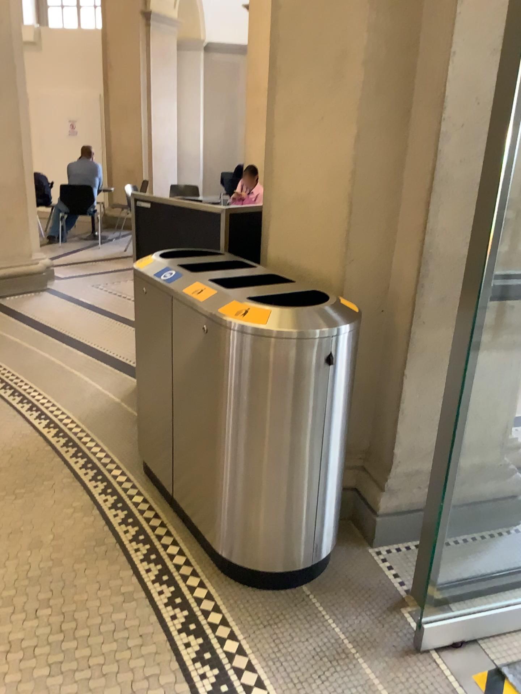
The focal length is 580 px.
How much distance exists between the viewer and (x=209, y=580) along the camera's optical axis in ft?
6.81

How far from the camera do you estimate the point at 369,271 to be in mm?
2203

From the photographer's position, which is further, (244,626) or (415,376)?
(415,376)

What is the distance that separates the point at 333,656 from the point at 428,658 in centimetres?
30

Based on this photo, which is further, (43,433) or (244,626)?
(43,433)

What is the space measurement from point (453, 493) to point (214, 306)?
128 centimetres

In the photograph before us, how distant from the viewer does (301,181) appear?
234 cm

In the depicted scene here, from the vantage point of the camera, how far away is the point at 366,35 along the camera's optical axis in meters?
1.92

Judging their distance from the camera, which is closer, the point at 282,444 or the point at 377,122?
the point at 282,444

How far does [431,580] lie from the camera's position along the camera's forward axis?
6.65ft

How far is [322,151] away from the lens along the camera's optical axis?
2.20 metres

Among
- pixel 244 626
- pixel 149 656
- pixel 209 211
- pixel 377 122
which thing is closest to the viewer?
pixel 149 656

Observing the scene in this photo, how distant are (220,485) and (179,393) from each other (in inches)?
15.0

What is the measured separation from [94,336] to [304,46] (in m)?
2.93

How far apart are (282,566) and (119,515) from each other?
77 centimetres

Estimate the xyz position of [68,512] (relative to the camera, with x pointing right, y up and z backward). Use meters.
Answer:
(-0.81, -0.70, -2.42)

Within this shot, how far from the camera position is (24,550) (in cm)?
220

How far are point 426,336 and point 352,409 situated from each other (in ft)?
1.57

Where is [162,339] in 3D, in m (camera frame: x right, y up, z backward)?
(-0.38, 0.02, -2.21)

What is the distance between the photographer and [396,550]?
2.28 m

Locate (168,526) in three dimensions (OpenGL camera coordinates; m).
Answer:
(-0.38, -0.74, -2.36)

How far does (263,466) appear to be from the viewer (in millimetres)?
1876

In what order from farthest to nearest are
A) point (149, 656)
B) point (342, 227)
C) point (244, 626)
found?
1. point (342, 227)
2. point (244, 626)
3. point (149, 656)
